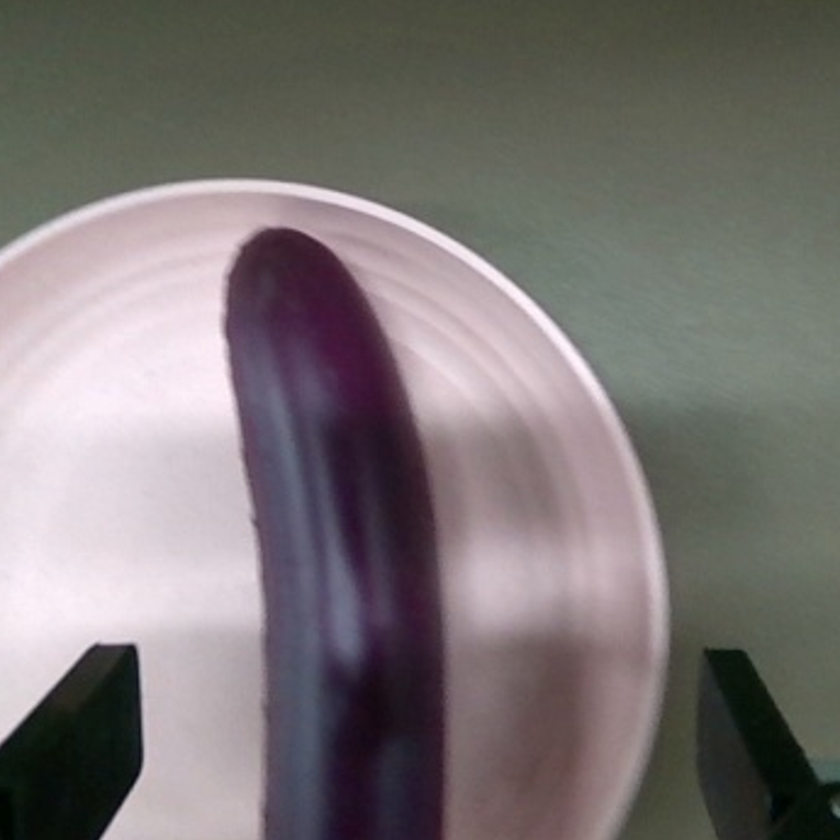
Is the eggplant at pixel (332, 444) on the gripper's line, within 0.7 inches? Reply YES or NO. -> NO
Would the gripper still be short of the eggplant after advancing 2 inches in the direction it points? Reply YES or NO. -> NO
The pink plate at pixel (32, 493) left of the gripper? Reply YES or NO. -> YES
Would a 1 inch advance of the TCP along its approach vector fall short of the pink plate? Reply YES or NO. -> YES
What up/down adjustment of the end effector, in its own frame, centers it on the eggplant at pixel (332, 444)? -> up: 1.3 inches
